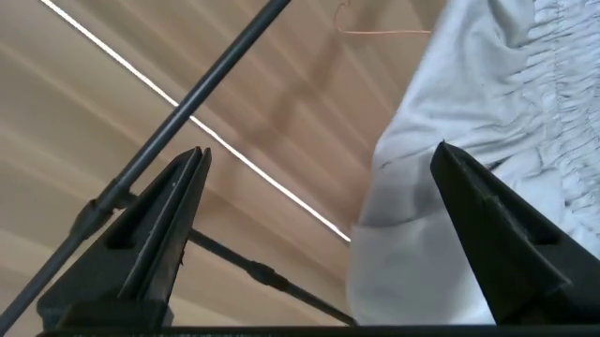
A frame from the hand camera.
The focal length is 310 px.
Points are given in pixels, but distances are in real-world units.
Input: I'm wondering how far point [400, 35] is from point [255, 183]. Roughly is fine.
Output: 554 mm.
Input: Tell me how far into the scene point [255, 183] sits, measured from the camera. Roughly is fine.
Output: 764 mm.
Input: How much distance separates the camera from point [60, 155]? Roughly is fine.
Output: 560 mm.
Input: is the camera less than 2000 mm away from point [379, 100]
True or false?
Output: True.
